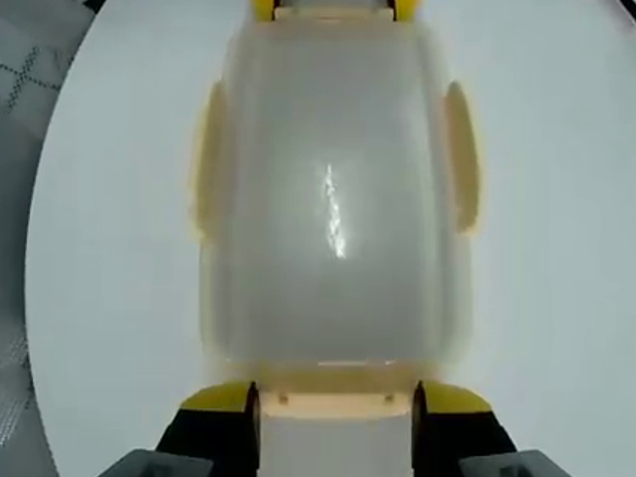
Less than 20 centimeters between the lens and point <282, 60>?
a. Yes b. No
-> a.
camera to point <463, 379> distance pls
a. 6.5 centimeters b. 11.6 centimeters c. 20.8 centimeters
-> b.
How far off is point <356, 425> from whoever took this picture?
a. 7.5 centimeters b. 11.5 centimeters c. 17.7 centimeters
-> b.
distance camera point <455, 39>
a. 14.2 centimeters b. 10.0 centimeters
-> a.
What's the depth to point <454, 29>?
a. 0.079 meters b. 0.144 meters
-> b.
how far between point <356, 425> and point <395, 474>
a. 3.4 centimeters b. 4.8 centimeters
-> a.
